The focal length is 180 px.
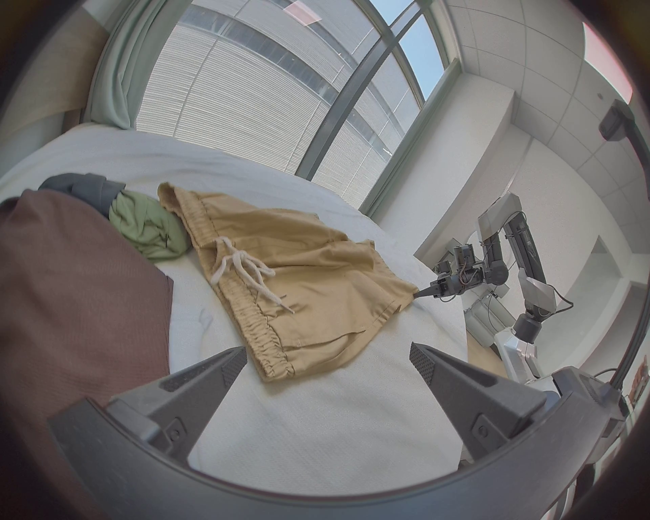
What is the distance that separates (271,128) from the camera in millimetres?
1050

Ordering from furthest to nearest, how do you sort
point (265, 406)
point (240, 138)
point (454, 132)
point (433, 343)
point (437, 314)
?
point (454, 132) → point (240, 138) → point (437, 314) → point (433, 343) → point (265, 406)

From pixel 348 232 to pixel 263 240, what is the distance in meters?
0.470

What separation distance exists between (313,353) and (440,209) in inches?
87.01

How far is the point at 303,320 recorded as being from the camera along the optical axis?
0.208 metres

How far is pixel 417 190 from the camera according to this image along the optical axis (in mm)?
1874

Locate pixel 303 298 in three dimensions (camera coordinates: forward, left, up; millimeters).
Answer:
(247, 30, -54)

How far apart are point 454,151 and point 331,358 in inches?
96.83

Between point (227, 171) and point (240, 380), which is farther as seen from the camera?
point (227, 171)

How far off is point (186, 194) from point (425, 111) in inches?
101.95

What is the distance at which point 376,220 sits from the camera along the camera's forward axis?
2205mm

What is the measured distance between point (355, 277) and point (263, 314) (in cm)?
22.6

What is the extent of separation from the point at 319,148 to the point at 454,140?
1651 mm

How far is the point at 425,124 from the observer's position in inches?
63.85

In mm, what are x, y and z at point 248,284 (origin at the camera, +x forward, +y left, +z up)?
(193, 88, -28)

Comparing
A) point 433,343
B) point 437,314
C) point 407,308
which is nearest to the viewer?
point 433,343

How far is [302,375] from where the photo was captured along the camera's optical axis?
154mm

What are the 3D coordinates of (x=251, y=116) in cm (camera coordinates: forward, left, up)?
(90.2, 48.7, 94.9)

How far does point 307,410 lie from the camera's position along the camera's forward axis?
129 millimetres

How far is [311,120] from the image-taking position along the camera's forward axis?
118.7 cm

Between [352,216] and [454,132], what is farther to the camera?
[454,132]

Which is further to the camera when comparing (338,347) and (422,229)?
(422,229)

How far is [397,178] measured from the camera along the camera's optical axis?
6.494 ft
